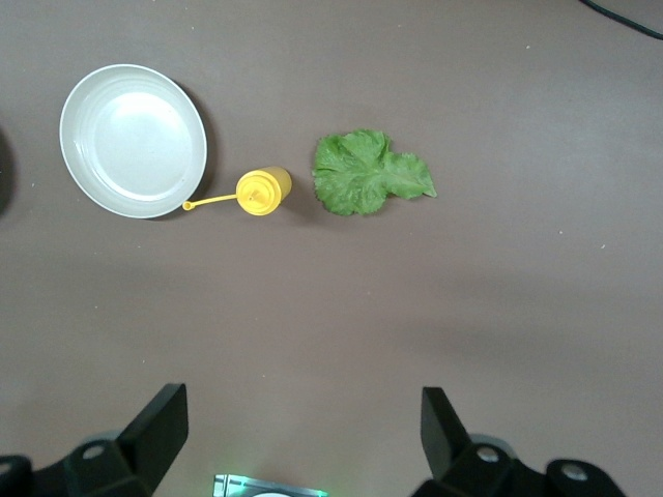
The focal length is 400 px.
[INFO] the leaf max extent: 15 centimetres
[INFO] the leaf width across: 10 centimetres
